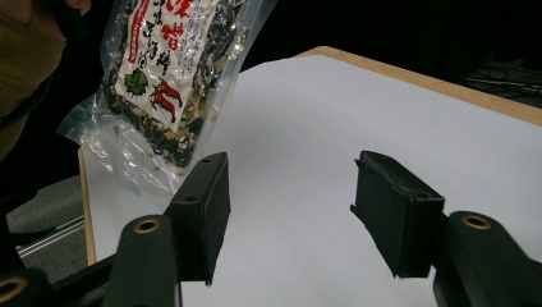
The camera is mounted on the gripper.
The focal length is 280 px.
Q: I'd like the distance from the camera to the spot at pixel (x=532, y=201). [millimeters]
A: 261
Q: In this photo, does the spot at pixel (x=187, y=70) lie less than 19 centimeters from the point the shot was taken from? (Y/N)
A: N
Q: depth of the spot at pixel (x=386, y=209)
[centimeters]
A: 8.0
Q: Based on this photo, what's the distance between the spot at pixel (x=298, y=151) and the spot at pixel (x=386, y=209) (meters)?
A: 0.286
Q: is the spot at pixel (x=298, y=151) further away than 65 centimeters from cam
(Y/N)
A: N
